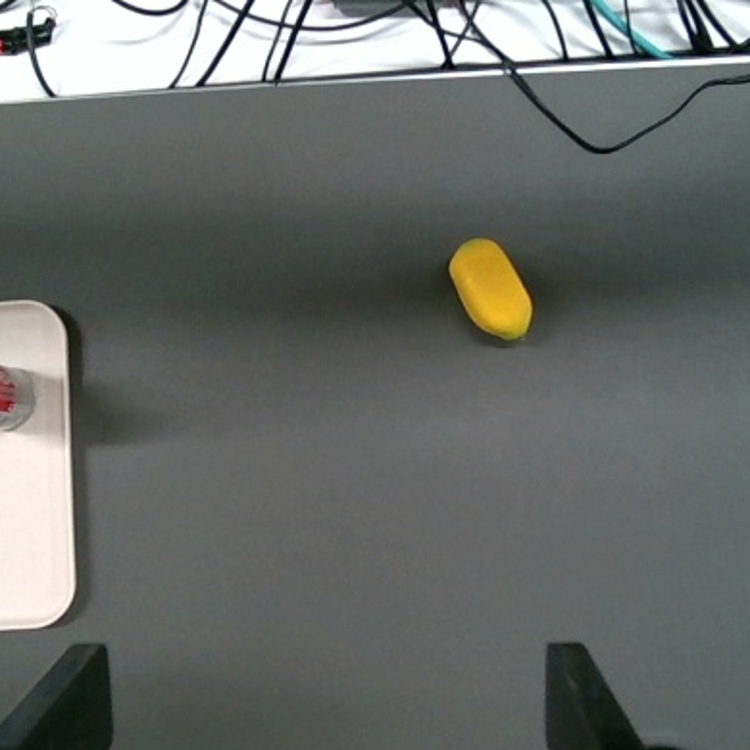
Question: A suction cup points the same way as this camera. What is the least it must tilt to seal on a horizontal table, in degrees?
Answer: about 6°

